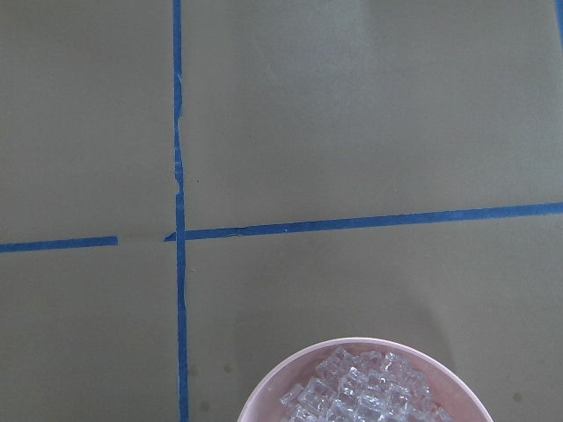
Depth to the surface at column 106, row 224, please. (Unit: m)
0.450 m

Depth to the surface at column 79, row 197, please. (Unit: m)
0.458 m

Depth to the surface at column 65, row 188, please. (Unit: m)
0.462 m

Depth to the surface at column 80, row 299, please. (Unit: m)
0.444 m

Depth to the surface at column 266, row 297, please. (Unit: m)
0.414 m

